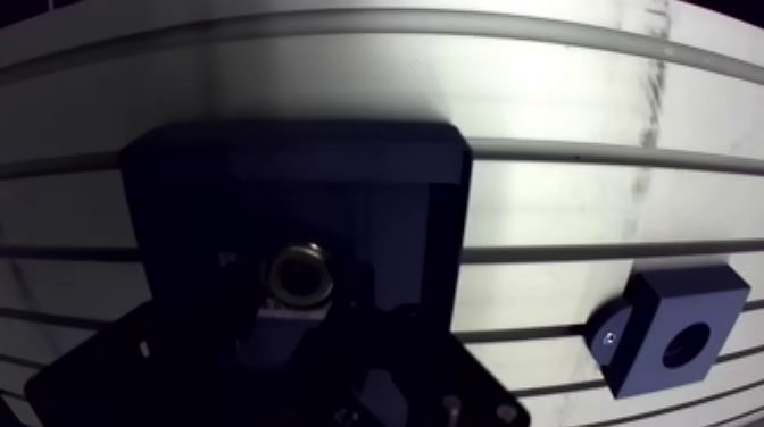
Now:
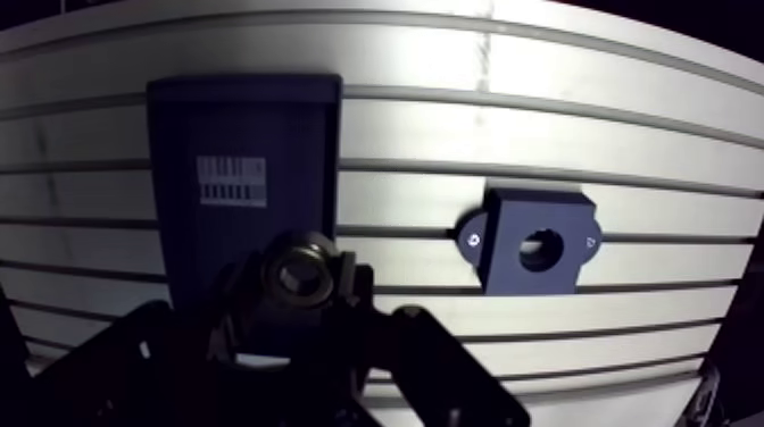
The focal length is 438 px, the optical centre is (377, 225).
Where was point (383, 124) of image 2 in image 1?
[513, 197]
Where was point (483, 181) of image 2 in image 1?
[630, 264]
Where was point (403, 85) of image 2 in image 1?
[541, 139]
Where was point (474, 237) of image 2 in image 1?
[610, 335]
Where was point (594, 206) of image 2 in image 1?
[748, 288]
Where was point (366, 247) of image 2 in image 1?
[471, 354]
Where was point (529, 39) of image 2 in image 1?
[704, 71]
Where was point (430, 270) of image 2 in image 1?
[547, 372]
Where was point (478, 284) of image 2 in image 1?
[599, 378]
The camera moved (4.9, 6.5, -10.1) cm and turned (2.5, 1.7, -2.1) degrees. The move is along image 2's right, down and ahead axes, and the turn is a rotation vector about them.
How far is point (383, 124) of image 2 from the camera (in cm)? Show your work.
Match in image 1: (513, 197)
Lens distortion: small
Corrected for the turn = (513, 197) rotated by (-2.5, -1.7, 2.1) degrees = (499, 221)
Shift in x = 499 - 383 = 116 px
Pixels from centre = 499 - 377 = 122 px
Depth = (focal length * move right - pixels from centre * move ahead) / shift = (438 * 4.9 - 122 * (-10.1)) / 116 = (2146.2 - (-1232.2)) / 116 = 3378.4 / 116 = 29.1 cm
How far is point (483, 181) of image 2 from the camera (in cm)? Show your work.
Match in image 1: (630, 264)
Lens distortion: too large to triangulate
Depth by eye: about 30.1 cm
